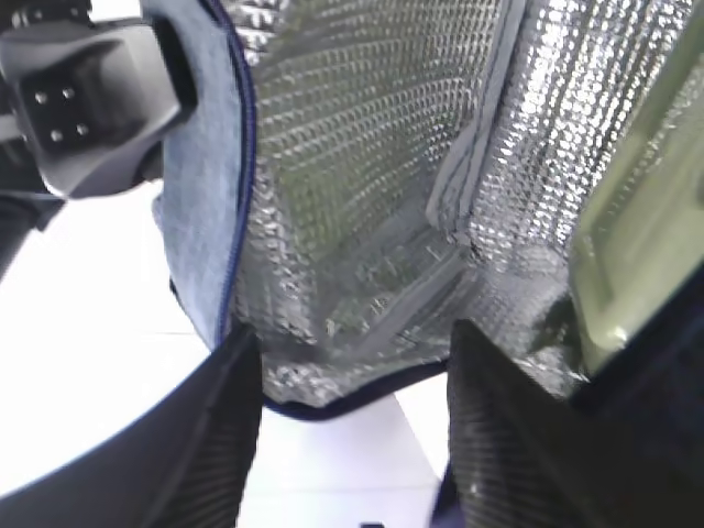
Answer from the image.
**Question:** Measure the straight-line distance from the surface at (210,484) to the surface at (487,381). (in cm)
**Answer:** Approximately 4.7 centimeters.

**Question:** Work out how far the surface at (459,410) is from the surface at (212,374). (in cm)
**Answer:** Approximately 4.9 centimeters.

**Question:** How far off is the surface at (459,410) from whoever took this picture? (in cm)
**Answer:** Approximately 10.8 centimeters.

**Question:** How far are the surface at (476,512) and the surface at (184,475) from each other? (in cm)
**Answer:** Approximately 5.6 centimeters.

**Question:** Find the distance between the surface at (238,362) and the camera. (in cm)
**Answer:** Approximately 9.9 centimeters.

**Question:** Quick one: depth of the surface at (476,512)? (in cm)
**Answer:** Approximately 9.9 centimeters.

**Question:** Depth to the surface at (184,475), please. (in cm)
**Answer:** Approximately 6.9 centimeters.

